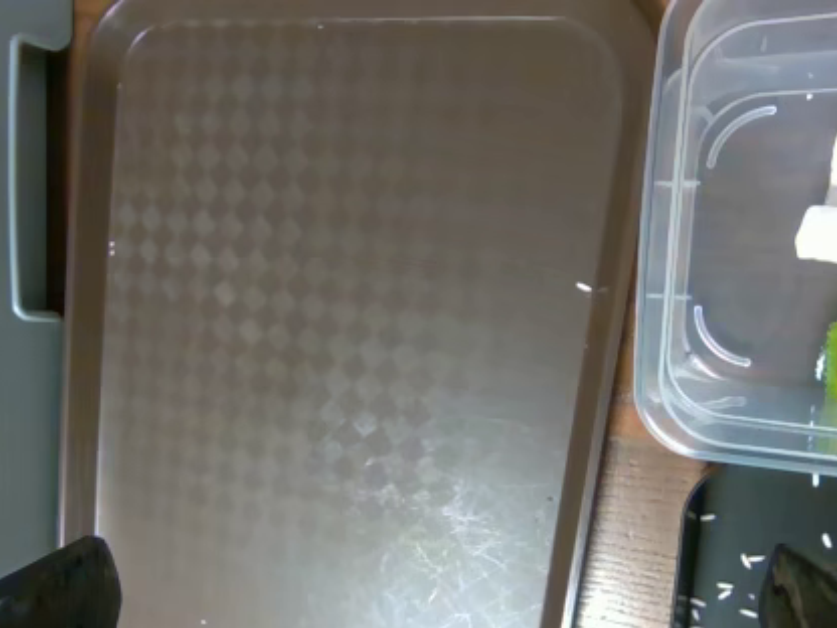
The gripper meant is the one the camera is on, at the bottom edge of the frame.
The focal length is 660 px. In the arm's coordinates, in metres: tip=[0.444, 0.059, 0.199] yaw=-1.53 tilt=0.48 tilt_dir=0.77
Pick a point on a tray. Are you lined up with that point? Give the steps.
Tray: at (359, 162)
Going straight down, the gripper lands at: (585, 405)
Error right in the image ≈ -0.108 m
Error up in the image ≈ 0.111 m
Image right, in the arm's axes = (cos(yaw), sin(yaw)) = (cos(-1.53), sin(-1.53)) = (0.041, -0.999)
Image up, in the arm's axes = (-sin(yaw), cos(yaw)) = (0.999, 0.041)
Move = error right · image right + error up · image up = -0.108 · (0.041, -0.999) + 0.111 · (0.999, 0.041) = (0.106, 0.112) m
Goal = tip + move = (0.444, 0.059) + (0.106, 0.112) = (0.550, 0.171) m
Distance to move = √(0.106² + 0.112²) = 0.154 m
Lined up (within 0.02 m)? 0.154 ≥ 0.02, so no
